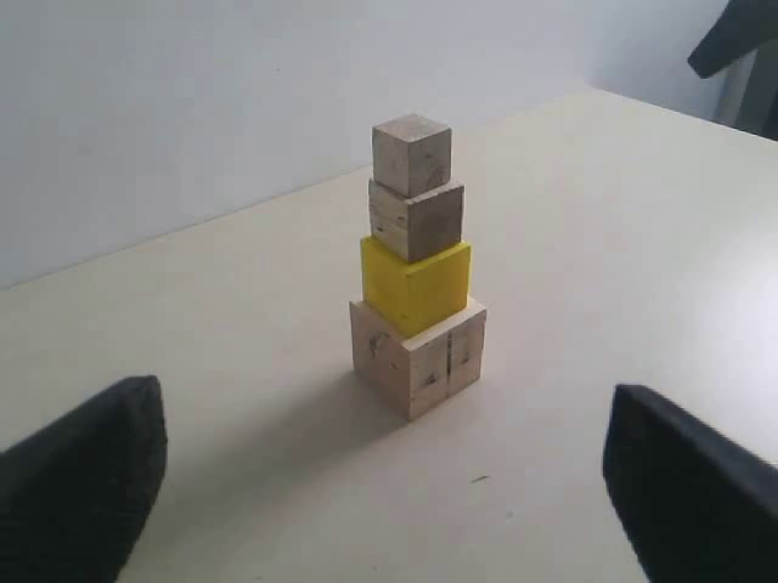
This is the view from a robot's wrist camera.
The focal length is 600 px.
Aligning the TCP with the yellow cube at pixel <417, 294> requires a shift to the right.
Horizontally, the small wood cube at pixel <411, 145> is offset from the gripper to the right.
